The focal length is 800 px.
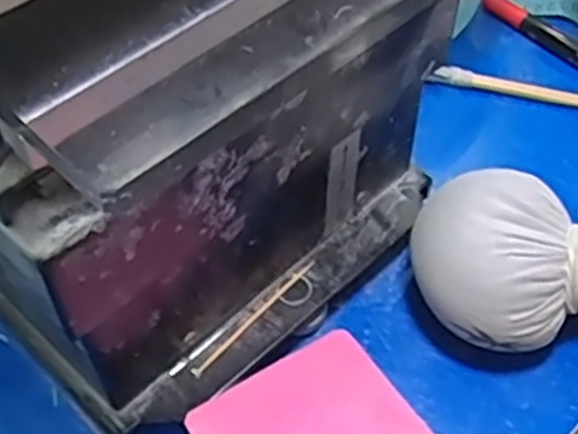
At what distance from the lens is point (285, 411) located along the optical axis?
25.9 cm

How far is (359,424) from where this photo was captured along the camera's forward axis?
252mm

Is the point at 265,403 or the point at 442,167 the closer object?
the point at 265,403

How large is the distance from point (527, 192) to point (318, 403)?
105 mm

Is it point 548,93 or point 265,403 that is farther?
point 548,93

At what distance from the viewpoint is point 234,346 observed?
0.281 metres

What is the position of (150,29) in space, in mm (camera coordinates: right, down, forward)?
(-29, -40, 174)

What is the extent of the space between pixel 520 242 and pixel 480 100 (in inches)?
4.75

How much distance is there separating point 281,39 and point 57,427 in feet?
0.510

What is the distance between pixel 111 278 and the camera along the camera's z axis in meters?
0.209

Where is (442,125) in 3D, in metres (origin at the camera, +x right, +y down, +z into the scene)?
(0.071, -0.042, 0.368)

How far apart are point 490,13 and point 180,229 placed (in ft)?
0.828

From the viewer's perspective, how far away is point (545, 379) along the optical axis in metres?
0.288

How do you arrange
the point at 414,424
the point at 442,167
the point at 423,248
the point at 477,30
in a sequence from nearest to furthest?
the point at 414,424
the point at 423,248
the point at 442,167
the point at 477,30

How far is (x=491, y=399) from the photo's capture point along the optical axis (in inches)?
11.15

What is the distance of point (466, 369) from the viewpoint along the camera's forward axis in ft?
0.955

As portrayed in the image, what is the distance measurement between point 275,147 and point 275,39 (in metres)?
0.031

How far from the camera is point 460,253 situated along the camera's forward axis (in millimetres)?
272

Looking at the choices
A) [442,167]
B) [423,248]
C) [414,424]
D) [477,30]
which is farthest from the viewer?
[477,30]

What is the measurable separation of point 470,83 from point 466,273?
0.449ft

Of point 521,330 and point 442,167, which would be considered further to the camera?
point 442,167

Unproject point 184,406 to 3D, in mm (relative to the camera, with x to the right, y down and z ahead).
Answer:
(-34, 63, 269)

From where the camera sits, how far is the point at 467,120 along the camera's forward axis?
0.368 metres
